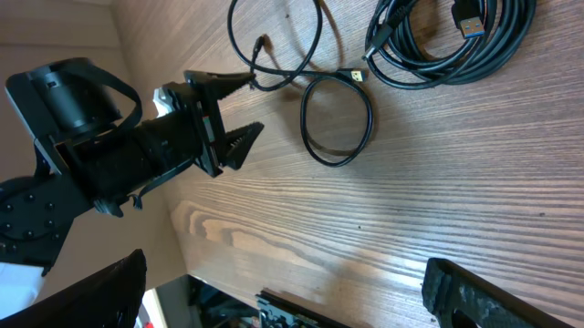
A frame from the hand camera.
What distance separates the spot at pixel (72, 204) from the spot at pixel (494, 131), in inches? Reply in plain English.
From the spot at pixel (72, 204) to the spot at pixel (494, 131) it is 13.7 inches.

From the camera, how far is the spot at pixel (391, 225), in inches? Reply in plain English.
The camera depth at the spot at pixel (391, 225) is 13.3 inches.

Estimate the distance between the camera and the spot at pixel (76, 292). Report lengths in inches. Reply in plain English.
Measured from the camera, the spot at pixel (76, 292) is 2.6 inches away.

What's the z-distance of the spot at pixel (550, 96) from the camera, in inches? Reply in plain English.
Along the camera's viewing axis, the spot at pixel (550, 96) is 8.4 inches out.

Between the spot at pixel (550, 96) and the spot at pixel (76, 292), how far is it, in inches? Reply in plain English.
As the crow flies, the spot at pixel (76, 292) to the spot at pixel (550, 96) is 11.5 inches.

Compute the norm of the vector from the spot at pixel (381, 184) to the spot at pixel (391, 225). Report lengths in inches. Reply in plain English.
The straight-line distance between the spot at pixel (381, 184) and the spot at pixel (391, 225) is 1.9 inches.

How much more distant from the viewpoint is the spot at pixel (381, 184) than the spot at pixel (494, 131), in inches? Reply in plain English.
From the camera, the spot at pixel (381, 184) is more distant than the spot at pixel (494, 131) by 3.6 inches.

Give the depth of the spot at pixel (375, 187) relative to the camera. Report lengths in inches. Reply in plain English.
Seen from the camera, the spot at pixel (375, 187) lies at a depth of 13.5 inches.

